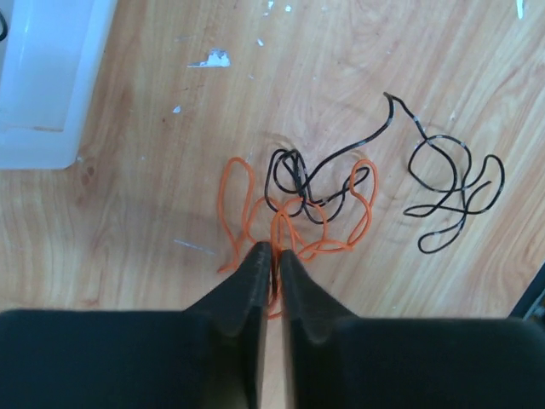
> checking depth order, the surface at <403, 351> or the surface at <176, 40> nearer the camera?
surface at <403, 351>
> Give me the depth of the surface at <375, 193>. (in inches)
7.7
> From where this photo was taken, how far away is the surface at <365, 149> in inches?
7.3
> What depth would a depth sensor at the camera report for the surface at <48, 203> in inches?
7.0
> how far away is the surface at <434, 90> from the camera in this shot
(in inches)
7.0
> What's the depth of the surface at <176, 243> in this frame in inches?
7.6
